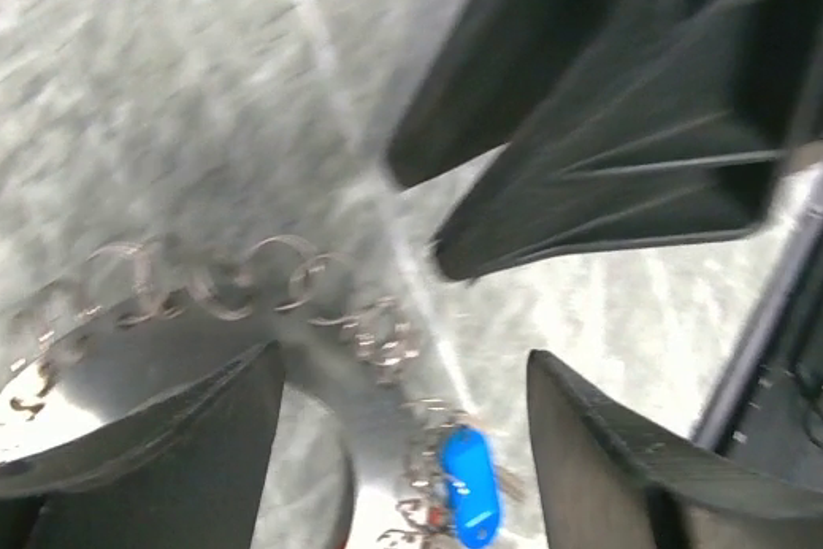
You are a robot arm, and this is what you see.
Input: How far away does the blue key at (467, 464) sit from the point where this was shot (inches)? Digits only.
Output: 9.2
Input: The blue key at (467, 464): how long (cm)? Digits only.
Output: 4.9
